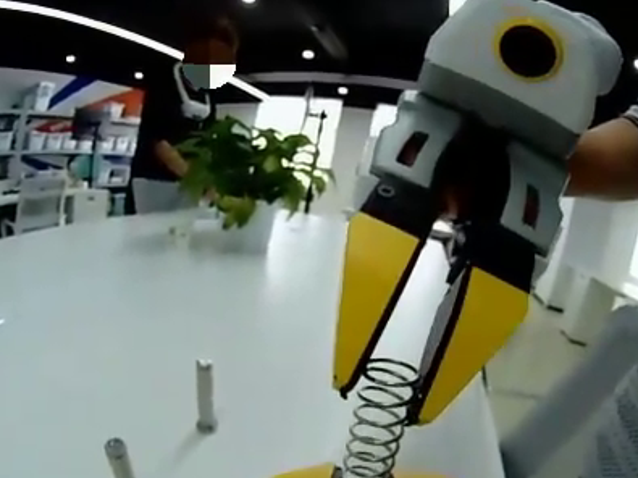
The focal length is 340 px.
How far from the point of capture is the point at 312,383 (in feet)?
0.984

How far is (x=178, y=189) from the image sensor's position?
1.354 metres

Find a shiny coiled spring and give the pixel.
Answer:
(375, 430)

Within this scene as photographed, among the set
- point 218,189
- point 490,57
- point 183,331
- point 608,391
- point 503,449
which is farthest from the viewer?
point 218,189

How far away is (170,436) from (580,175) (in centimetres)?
39.5

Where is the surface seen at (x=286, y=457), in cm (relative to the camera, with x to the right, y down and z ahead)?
(-2.7, 14.8, 20.0)

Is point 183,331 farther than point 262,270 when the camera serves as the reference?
No

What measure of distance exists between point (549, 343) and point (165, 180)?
3.379m

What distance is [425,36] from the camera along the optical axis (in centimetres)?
333.7

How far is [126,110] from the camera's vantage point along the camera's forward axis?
415.7cm

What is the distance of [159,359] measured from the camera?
30.1 centimetres

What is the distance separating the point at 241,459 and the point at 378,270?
186 mm

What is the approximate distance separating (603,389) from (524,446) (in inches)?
3.31

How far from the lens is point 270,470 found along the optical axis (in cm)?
18.5

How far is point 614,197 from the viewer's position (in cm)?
24.8

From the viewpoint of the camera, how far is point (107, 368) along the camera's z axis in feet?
0.865

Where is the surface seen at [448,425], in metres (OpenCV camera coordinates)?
(0.112, 0.162, 0.252)

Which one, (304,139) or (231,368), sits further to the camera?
(304,139)
